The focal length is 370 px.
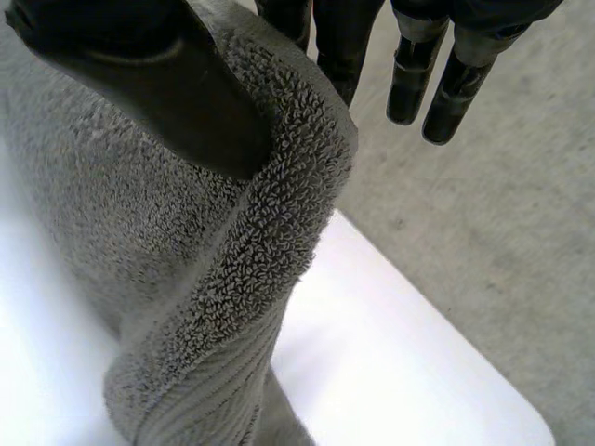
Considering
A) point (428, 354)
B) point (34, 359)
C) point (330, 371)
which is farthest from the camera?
point (428, 354)

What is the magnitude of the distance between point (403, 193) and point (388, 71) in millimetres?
246

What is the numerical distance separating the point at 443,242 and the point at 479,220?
0.251 feet

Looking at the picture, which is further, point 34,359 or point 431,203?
point 431,203

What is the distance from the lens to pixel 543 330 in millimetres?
636

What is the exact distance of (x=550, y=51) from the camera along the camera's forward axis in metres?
0.582

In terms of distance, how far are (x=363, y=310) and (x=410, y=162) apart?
315 mm

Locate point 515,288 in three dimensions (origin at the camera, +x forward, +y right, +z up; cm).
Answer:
(65.2, 39.7, -12.3)

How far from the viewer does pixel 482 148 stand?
25.71 inches

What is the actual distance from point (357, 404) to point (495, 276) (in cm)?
38.1

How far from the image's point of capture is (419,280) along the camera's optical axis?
2.440ft

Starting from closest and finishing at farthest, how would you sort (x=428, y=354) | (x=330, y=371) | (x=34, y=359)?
(x=34, y=359) < (x=330, y=371) < (x=428, y=354)

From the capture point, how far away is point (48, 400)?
305 mm

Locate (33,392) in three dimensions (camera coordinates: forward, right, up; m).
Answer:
(0.304, -0.219, -0.145)

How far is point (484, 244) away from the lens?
2.200 ft

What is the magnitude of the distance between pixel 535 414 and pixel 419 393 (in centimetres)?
29.3

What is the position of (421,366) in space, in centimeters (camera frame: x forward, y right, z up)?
(56.9, 19.9, -22.9)

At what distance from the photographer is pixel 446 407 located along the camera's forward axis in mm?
528

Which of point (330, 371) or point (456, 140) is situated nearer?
point (330, 371)

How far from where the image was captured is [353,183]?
2.613 ft

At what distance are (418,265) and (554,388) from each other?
1.012 feet

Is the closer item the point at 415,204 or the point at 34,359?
the point at 34,359

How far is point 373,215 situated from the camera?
2.560ft
